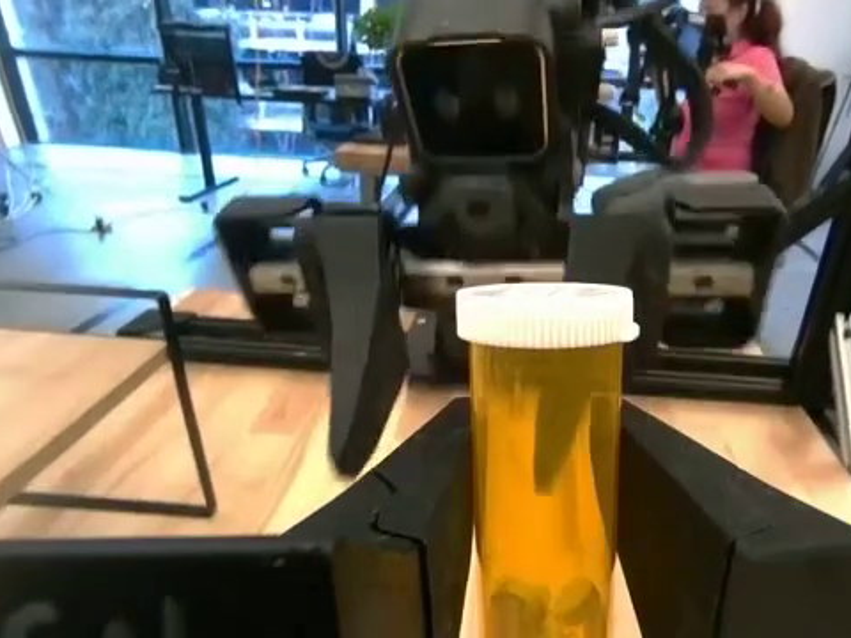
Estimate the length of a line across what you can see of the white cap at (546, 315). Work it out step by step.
True size ≈ 2.3 cm
Edges: (456, 315), (632, 315)
Size in the image = 632 − 456 = 176 px
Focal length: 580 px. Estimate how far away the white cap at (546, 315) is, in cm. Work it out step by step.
Depth = focal length × true size ÷ size in the image = 580 × 2.3 ÷ 176 = 7.6 cm
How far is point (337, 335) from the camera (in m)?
0.155
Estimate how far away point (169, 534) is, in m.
0.429
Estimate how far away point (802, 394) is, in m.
0.586
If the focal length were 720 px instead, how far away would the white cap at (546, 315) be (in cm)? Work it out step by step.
Depth = focal length × true size ÷ size in the image = 720 × 2.3 ÷ 176 = 9.4 cm
